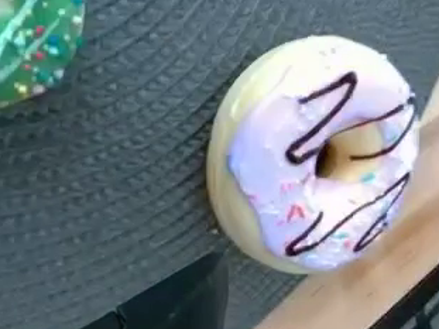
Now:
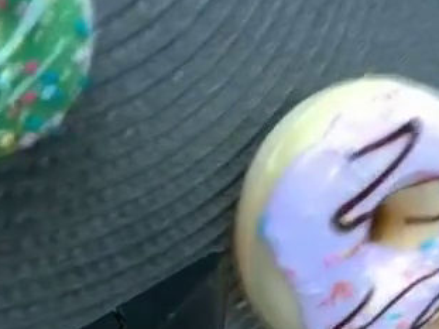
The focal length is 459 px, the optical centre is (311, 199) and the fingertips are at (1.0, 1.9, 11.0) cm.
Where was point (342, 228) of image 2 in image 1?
[294, 161]
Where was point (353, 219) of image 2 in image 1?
[304, 153]
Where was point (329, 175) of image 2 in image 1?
[282, 118]
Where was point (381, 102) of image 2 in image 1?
[326, 56]
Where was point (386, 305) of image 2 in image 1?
[334, 226]
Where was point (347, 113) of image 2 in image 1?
[296, 66]
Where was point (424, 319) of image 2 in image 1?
[367, 239]
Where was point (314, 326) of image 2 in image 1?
[273, 242]
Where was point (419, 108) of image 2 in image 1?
[358, 61]
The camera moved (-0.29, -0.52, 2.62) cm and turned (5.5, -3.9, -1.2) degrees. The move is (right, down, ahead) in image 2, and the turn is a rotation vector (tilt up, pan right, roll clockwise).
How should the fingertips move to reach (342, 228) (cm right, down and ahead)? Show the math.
Match in image 1: (294, 161)
Lens distortion: small
With the camera's turn undone = (294, 161) rotated by (-5.5, 3.9, 1.2) degrees = (326, 205)
Parallax in y = 205 - 228 = -23 px
Pixels from centre = 205 - 199 = 6 px
Depth = (focal length * move down - pixels from centre * move ahead) / parallax = (459 * (-0.52) - 6 * 2.62) / (-23) = (-238.68 - 15.72) / (-23) = -254.4 / (-23) = 11.1 cm
Right of the camera = (x - centre x) * depth / focal length = (342 - 311) * 11.1 / 459 = 0.7 cm
Down from the camera = (y - centre y) * depth / focal length = (228 - 199) * 11.1 / 459 = 0.7 cm
From the fingertips = (right, down, depth) - fingertips = (0.7, 0.7, 11.1) - (1.0, 1.9, 11.0) = (-0.3, -1.2, 0.1) cm
Would the fingertips close on that exact spot? maybe
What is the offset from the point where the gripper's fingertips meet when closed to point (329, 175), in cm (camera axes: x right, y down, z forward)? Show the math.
Match in image 1: (282, 118)
Lens distortion: small
With the camera's turn undone = (282, 118) rotated by (-5.5, 3.9, 1.2) degrees = (315, 163)
Parallax in x = 315 - 329 = -14 px
Pixels from centre = 315 - 311 = 4 px
Depth = (focal length * move right - pixels from centre * move ahead) / parallax = (459 * (-0.29) - 4 * 2.62) / (-14) = (-133.11 - 10.48) / (-14) = -143.59 / (-14) = 10.3 cm
Right of the camera = (x - centre x) * depth / focal length = (329 - 311) * 10.3 / 459 = 0.4 cm
Down from the camera = (y - centre y) * depth / focal length = (175 - 199) * 10.3 / 459 = -0.5 cm
From the fingertips = (right, down, depth) - fingertips = (0.4, -0.5, 10.3) - (1.0, 1.9, 11.0) = (-0.6, -2.4, -0.7) cm
Would the fingertips close on that exact spot? no
